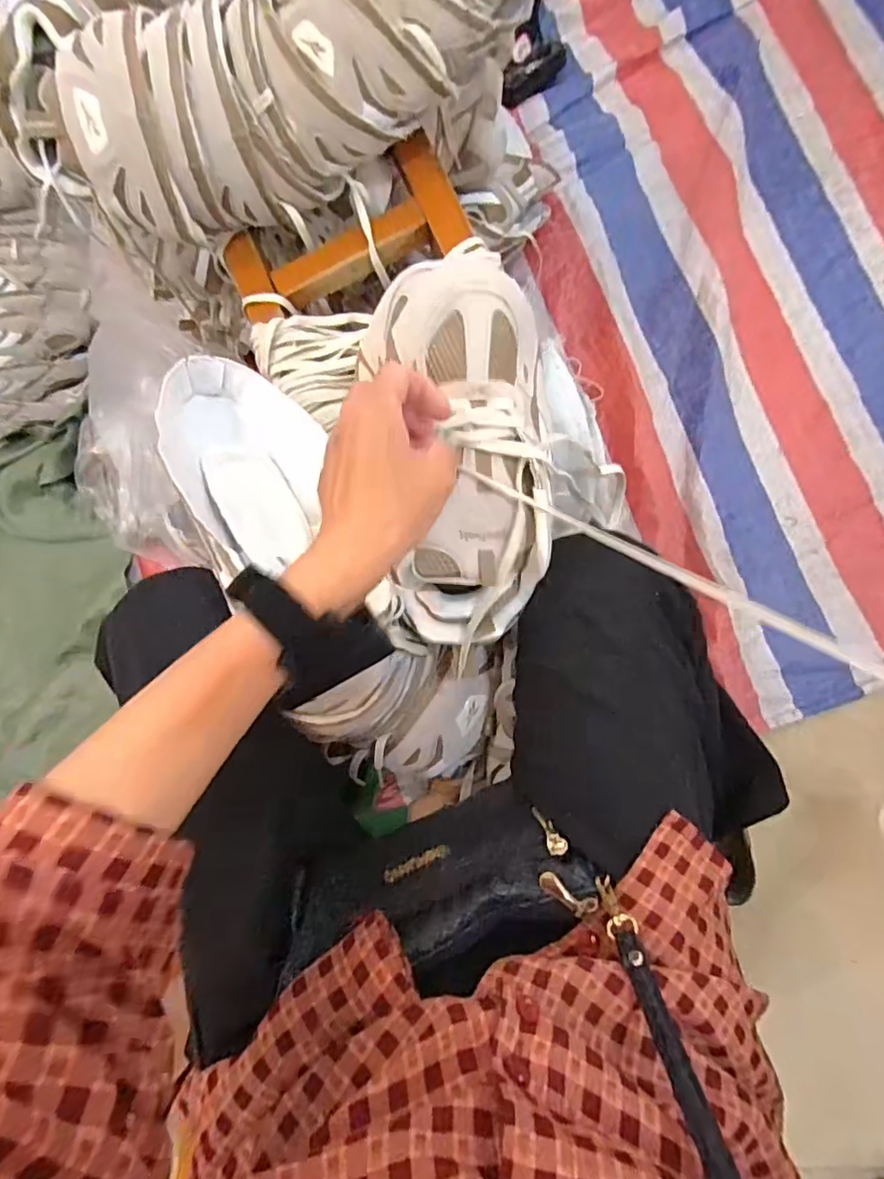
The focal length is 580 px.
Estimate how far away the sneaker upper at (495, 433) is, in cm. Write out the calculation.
Endpoints: (464, 242), (488, 644)
Actual size ≈ 27.1 cm
Size in the image = sqrt((488 - 464)^2 + (644 - 242)^2) = 403 px
Distance from the camera = focal length * actual size / size in the image = 580 * 27.1 / 403 = 39.0 cm
